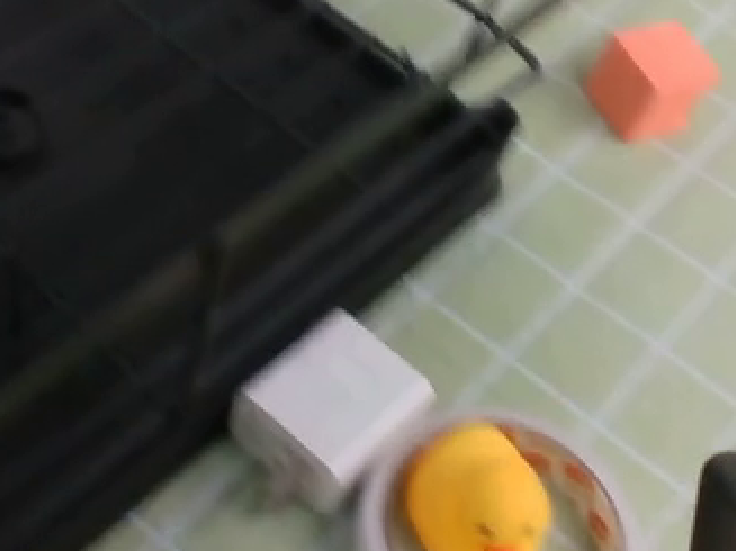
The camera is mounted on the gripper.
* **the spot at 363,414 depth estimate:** 46.2 centimetres
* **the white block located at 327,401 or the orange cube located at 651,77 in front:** the white block
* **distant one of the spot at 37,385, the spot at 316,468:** the spot at 316,468
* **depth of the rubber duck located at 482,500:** 45.2 centimetres
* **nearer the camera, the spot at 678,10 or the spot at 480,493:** the spot at 480,493
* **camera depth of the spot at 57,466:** 43.4 centimetres
